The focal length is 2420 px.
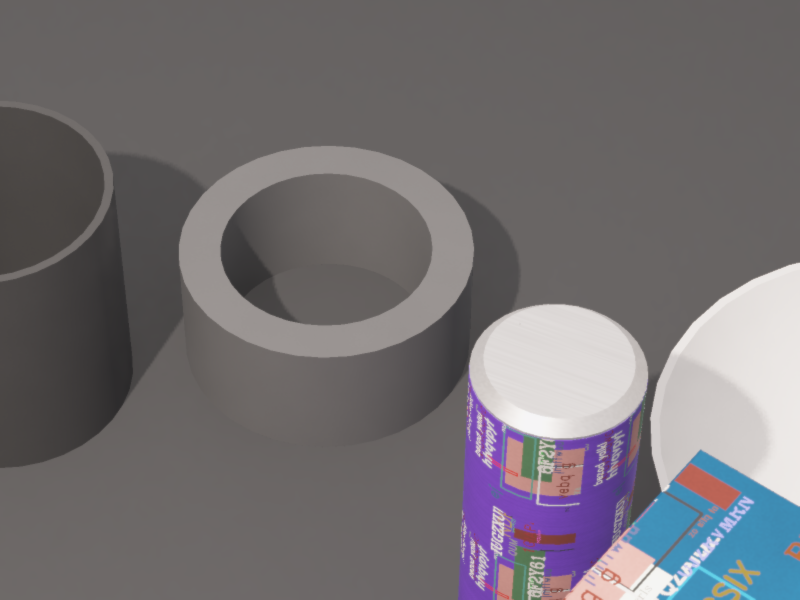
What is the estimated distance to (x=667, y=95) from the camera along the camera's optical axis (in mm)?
995

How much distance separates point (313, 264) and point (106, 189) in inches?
5.07

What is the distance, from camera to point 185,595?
82.0 centimetres

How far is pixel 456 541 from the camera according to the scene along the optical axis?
32.95 inches

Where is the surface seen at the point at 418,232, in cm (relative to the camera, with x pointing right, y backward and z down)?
(0.7, -88.7, -2.5)

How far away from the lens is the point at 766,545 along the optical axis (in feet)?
1.919

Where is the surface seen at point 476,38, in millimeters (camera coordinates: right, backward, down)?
(32, -1018, -110)

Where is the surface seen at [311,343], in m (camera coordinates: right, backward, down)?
(-0.031, -0.835, 0.015)

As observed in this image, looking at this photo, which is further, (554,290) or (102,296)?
(554,290)

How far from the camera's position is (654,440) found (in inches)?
31.87

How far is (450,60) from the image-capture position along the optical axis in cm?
100.8

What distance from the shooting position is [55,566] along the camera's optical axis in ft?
2.716

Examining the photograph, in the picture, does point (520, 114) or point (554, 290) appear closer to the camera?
point (554, 290)

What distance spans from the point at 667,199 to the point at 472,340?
10.9 cm

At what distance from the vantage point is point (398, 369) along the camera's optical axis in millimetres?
845

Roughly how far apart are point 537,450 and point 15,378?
209mm

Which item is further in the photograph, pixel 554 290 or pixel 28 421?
pixel 554 290

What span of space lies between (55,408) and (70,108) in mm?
185

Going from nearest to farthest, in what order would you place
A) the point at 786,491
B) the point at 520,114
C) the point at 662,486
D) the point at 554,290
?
the point at 662,486, the point at 786,491, the point at 554,290, the point at 520,114

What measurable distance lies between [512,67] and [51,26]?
19.5cm

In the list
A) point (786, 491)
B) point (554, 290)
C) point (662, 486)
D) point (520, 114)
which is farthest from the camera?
point (520, 114)

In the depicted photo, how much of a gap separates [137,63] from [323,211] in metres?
0.143

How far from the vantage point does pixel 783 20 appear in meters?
1.028
